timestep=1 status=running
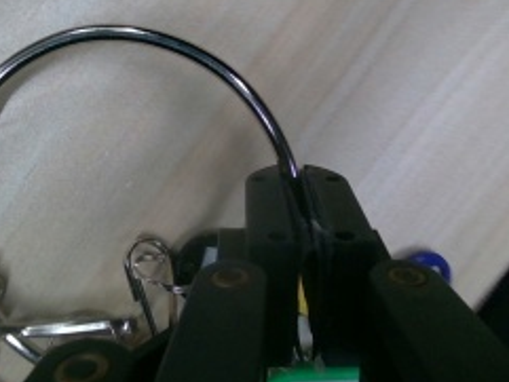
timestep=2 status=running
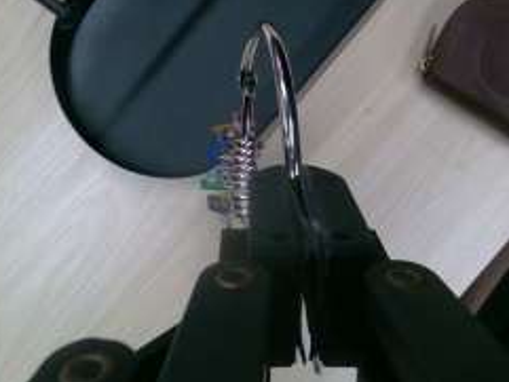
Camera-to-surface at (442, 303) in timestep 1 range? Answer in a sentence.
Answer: In camera coordinates, the surface at (442, 303) in timestep 1 has a depth of 6.7 cm.
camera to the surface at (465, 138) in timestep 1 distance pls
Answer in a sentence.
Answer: The surface at (465, 138) in timestep 1 lies at roughly 13.6 cm from the camera.
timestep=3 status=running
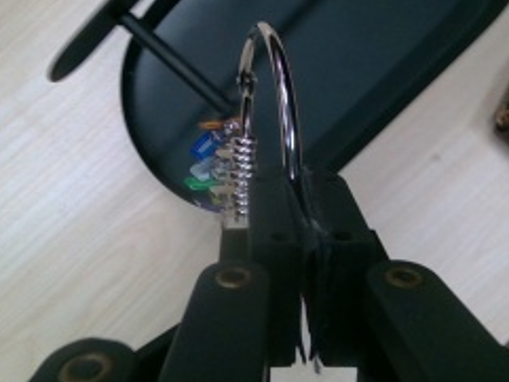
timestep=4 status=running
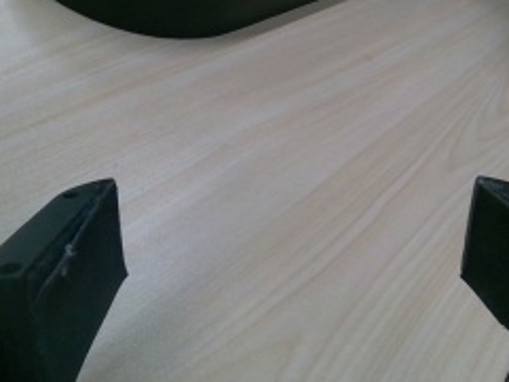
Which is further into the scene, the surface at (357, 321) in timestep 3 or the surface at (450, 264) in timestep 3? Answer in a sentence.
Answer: Of the two, the surface at (357, 321) in timestep 3 and the surface at (450, 264) in timestep 3, the farther is the surface at (450, 264) in timestep 3.
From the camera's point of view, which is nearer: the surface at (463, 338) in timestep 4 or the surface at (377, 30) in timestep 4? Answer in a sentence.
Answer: Of the surface at (463, 338) in timestep 4 and the surface at (377, 30) in timestep 4, the shallower in depth is the surface at (463, 338) in timestep 4.
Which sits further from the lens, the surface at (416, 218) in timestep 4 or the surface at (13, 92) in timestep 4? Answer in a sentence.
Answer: For the surface at (13, 92) in timestep 4 versus the surface at (416, 218) in timestep 4, the deeper object is the surface at (416, 218) in timestep 4.
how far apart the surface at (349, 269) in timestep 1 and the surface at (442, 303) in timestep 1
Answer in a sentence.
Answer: Measured in 3D, the distance from the surface at (349, 269) in timestep 1 to the surface at (442, 303) in timestep 1 is 1.7 cm.
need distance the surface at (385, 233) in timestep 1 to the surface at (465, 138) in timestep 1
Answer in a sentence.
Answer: The straight-line distance between the surface at (385, 233) in timestep 1 and the surface at (465, 138) in timestep 1 is 3.7 cm.
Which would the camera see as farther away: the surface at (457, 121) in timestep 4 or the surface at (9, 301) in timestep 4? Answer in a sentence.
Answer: From the camera's viewpoint, the farther of the surface at (457, 121) in timestep 4 and the surface at (9, 301) in timestep 4 is the surface at (457, 121) in timestep 4.
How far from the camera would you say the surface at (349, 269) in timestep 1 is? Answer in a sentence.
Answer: From the lens, the surface at (349, 269) in timestep 1 is about 8.0 cm away.
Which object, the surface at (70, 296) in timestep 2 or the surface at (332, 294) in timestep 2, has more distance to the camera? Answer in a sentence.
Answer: Of the surface at (70, 296) in timestep 2 and the surface at (332, 294) in timestep 2, the one with the larger depth is the surface at (70, 296) in timestep 2.
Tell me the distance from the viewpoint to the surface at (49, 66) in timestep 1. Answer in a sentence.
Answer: Along the camera's viewing axis, the surface at (49, 66) in timestep 1 is 10.8 cm out.
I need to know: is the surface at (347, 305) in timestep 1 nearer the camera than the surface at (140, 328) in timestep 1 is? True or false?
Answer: True.
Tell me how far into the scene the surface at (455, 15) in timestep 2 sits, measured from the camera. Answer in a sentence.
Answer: The distance between the lens and the surface at (455, 15) in timestep 2 is 31.4 cm.
